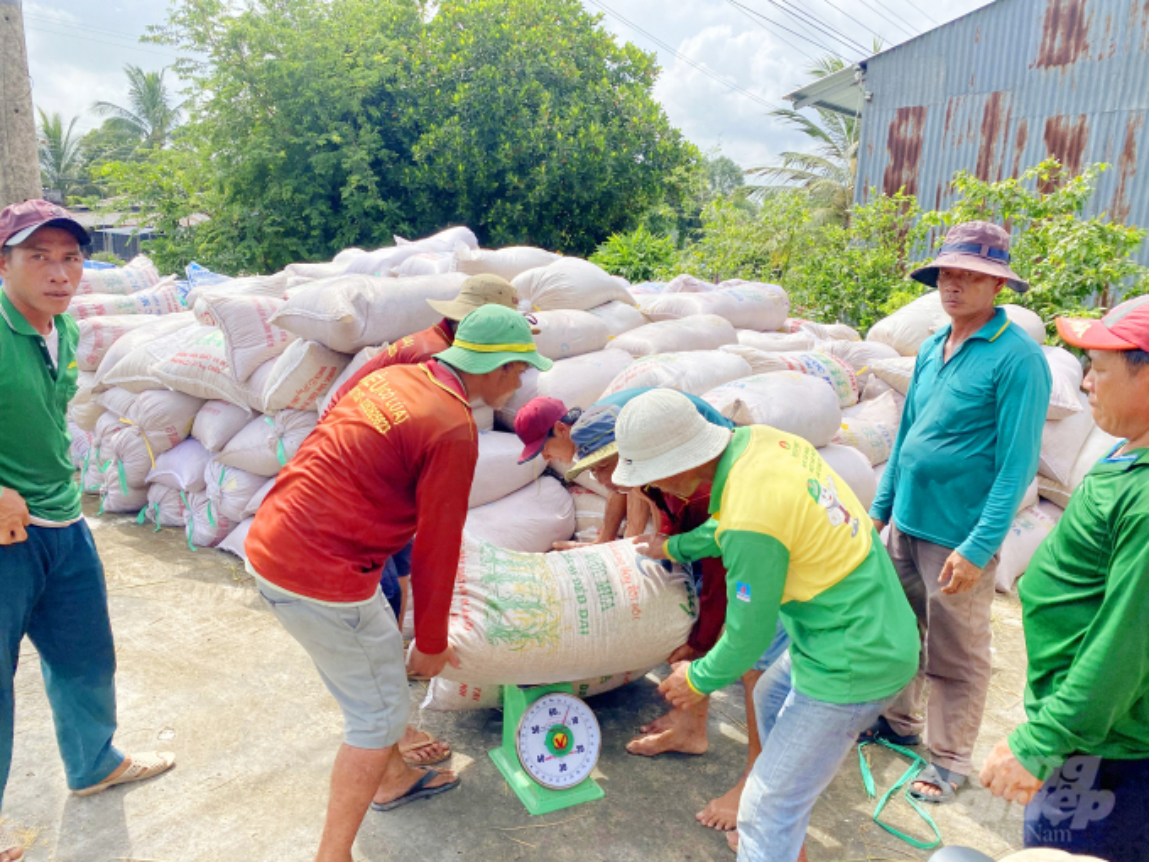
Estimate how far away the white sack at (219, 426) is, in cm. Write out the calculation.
Endpoints: (210, 451), (253, 411)
Actual size ≈ 31.3 cm
Size in pixels = √((253 − 210)² + (451 − 411)²) = 59 px
Focal length ≈ 790 px
Depth = focal length × actual size / size in pixels = 790 × 31.3 / 59 = 419.1 cm
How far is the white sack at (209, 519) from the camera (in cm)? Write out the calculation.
Endpoints: (191, 496), (228, 533)
Actual size ≈ 28.9 cm
Size in pixels = √((228 − 191)² + (533 − 496)²) = 52 px
Depth = focal length × actual size / size in pixels = 790 × 28.9 / 52 = 439.1 cm
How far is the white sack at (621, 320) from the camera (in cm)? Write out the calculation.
Endpoints: (587, 311), (647, 321)
Actual size ≈ 35.4 cm
Size in pixels = √((647 − 587)² + (321 − 311)²) = 61 px
Depth = focal length × actual size / size in pixels = 790 × 35.4 / 61 = 458.5 cm
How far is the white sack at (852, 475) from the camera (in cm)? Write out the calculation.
Endpoints: (818, 448), (870, 509)
Actual size ≈ 35.2 cm
Size in pixels = √((870 − 818)² + (509 − 448)²) = 80 px
Depth = focal length × actual size / size in pixels = 790 × 35.2 / 80 = 347.6 cm
